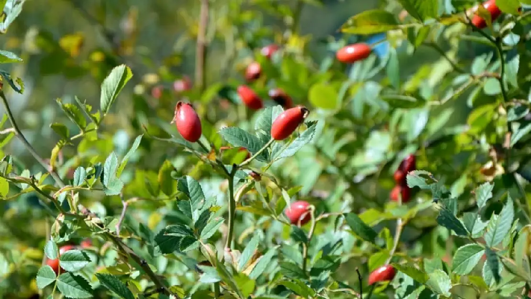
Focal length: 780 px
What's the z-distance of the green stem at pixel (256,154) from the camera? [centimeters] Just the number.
36

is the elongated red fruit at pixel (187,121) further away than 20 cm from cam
yes

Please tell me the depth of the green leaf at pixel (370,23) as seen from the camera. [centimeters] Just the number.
46

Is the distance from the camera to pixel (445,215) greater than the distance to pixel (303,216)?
no

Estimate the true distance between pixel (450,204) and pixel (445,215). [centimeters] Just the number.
1

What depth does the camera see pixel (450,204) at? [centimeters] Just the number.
37

